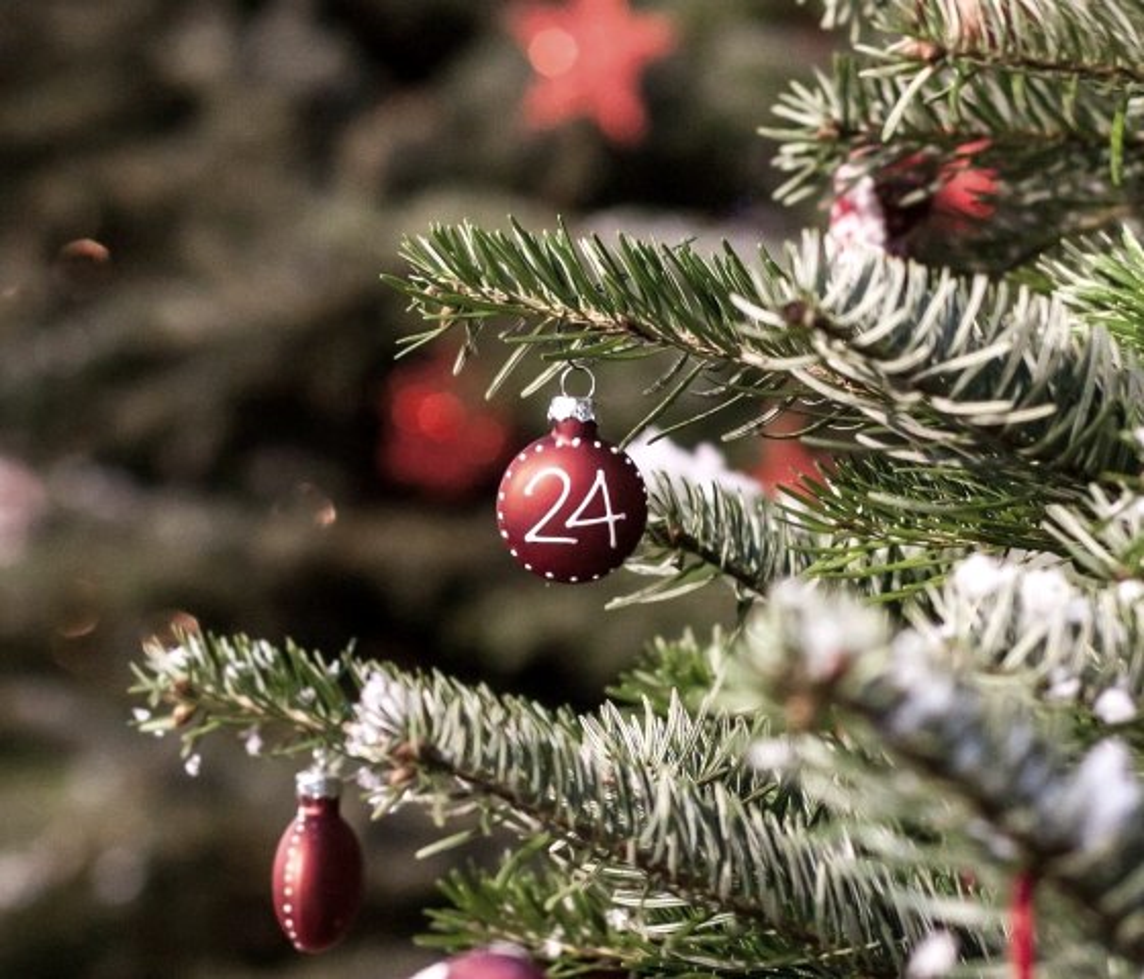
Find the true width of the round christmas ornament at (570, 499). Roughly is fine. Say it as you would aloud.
five centimetres
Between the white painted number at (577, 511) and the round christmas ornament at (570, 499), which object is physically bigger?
the round christmas ornament
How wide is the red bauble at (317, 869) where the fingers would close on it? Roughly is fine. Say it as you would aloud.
three centimetres
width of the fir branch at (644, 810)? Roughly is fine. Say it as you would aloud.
five centimetres
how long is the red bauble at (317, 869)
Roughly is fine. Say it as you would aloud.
six centimetres
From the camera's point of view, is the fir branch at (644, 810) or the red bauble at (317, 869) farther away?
the red bauble
